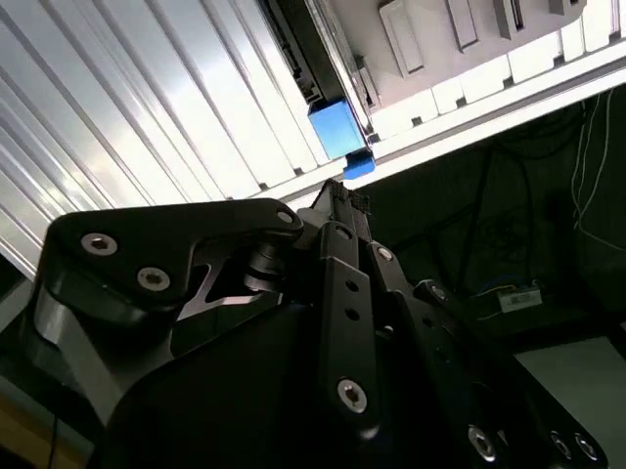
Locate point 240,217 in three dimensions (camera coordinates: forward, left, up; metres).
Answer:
(0.104, 0.019, 0.004)

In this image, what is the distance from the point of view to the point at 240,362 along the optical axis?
70 mm

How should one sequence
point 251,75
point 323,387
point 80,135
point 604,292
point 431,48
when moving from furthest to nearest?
point 604,292, point 80,135, point 251,75, point 431,48, point 323,387

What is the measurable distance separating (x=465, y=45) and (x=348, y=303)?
283 mm

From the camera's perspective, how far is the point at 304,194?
0.394 m

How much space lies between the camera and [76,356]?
0.071m

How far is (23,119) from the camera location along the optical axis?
36.6 cm

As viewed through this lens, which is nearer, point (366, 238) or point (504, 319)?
point (366, 238)

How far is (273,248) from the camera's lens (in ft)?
0.361

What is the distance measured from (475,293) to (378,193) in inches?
23.50

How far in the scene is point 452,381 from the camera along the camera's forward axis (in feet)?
0.255

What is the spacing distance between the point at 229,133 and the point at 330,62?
0.203 m

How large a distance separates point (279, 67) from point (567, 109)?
1.145 meters

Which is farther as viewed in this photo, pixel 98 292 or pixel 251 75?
pixel 251 75

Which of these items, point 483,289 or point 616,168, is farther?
point 483,289

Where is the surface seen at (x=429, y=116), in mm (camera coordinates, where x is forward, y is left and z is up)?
(342, -105, 103)

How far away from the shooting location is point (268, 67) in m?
0.330

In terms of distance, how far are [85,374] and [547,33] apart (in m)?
0.364

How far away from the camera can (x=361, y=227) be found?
0.458 feet

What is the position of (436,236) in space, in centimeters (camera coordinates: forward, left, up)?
(136.5, -44.2, -1.5)

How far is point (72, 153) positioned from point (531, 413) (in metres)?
0.431

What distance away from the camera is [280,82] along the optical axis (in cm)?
33.5

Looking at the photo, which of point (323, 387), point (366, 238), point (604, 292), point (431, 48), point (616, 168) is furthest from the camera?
point (604, 292)
